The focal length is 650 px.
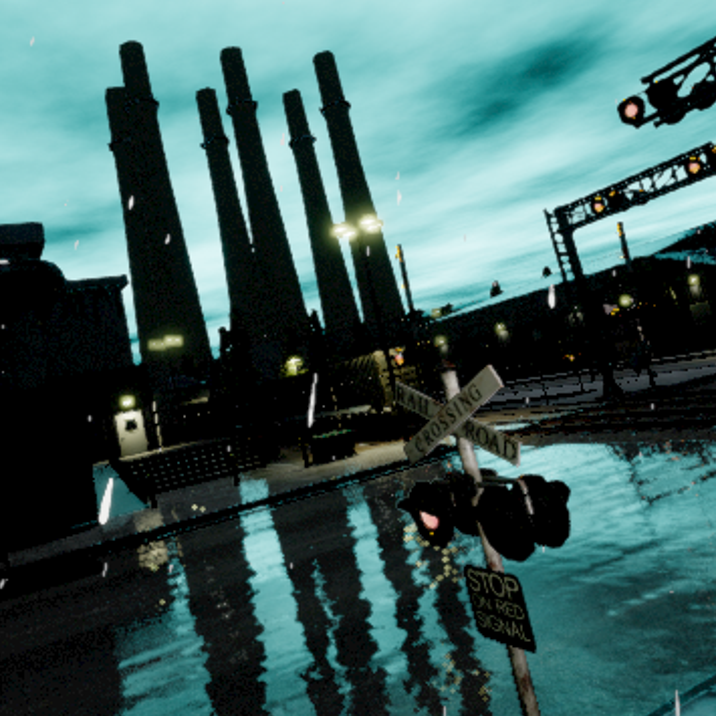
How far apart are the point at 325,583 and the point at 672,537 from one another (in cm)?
533

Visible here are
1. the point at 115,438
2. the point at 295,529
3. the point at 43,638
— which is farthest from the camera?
the point at 115,438

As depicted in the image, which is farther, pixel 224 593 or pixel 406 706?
pixel 224 593

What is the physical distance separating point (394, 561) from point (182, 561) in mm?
5578

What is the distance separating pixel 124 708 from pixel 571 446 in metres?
16.2

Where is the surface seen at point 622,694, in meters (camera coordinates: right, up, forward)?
(2.25, -2.96, 6.48)

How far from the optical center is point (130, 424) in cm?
3606

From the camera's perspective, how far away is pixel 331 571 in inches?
470

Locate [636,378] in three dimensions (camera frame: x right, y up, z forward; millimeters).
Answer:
(15177, -977, 39467)

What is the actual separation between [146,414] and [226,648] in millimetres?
29513

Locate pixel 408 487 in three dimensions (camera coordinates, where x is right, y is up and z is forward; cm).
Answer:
(123, -363, 1923)

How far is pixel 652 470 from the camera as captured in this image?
51.2ft

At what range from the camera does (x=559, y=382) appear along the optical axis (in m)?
54.7

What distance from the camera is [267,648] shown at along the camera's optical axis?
29.0ft

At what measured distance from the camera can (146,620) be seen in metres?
10.9

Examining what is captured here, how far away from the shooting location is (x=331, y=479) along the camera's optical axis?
2163 cm

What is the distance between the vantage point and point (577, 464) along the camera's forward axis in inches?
705

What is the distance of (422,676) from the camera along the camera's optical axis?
24.3ft

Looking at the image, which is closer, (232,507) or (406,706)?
(406,706)

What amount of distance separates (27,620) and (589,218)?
2641cm

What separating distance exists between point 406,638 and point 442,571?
8.26 ft

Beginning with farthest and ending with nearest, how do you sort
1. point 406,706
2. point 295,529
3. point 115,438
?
point 115,438 > point 295,529 > point 406,706

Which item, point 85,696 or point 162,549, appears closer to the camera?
point 85,696
